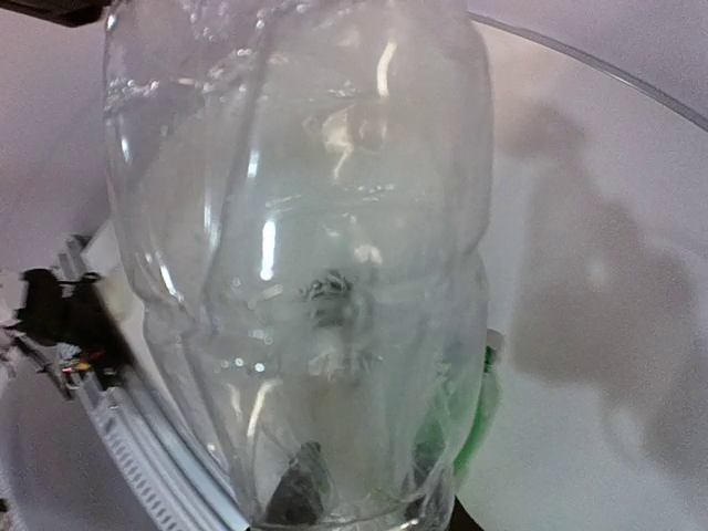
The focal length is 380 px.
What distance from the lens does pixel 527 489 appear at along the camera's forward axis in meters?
0.272

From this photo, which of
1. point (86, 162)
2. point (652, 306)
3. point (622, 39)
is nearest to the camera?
point (652, 306)

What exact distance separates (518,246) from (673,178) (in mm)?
234

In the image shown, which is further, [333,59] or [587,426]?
[333,59]

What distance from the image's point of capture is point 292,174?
320 mm

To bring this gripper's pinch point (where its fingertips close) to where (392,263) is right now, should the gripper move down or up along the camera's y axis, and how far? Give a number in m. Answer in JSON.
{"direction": "up", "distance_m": 0.053}

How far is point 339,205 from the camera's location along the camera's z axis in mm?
326

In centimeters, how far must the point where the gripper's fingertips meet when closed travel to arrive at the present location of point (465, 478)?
26.1

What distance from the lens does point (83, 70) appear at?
42.1cm

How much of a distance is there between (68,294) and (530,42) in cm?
80.8

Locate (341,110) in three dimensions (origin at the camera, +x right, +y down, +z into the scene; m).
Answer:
(-0.014, -0.145, 0.336)

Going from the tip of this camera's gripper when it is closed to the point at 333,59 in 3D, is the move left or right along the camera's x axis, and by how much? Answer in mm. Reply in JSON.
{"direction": "left", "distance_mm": 23}

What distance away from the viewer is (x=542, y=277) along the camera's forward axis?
1.123 ft

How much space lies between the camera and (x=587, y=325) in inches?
12.28

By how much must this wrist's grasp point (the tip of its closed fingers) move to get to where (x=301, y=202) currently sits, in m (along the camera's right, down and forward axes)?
(-0.048, -0.105, 0.226)

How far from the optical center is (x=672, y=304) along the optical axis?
0.953ft

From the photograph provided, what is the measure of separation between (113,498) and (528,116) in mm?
734

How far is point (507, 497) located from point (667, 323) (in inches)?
9.14

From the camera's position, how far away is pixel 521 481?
0.907 feet

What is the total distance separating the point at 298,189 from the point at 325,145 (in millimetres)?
49

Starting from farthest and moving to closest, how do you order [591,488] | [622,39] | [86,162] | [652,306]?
[86,162], [622,39], [652,306], [591,488]

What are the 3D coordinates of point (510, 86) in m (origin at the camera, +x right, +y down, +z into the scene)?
(0.209, -0.239, 0.441)

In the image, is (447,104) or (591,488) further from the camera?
(447,104)

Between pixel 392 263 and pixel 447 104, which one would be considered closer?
pixel 392 263

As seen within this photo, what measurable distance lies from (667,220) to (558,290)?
0.554 ft

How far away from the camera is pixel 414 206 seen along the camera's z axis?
1.130 feet

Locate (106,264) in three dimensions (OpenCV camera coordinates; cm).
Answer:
(-39.9, 0.1, 51.5)
